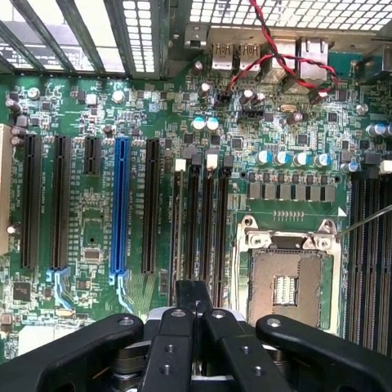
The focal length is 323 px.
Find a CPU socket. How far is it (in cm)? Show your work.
Position in the image: (285, 282)
Opposite edges: (249, 272), (341, 276)
Apparent size = sqrt((341 - 249)**2 + (276 - 272)**2) = 92 px
True size ~ 6.5 cm
Depth = focal length * true size / apparent size = 323 * 6.5 / 92 = 22.8 cm
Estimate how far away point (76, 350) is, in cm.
8.7
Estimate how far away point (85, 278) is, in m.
0.222
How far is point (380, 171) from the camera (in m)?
0.208
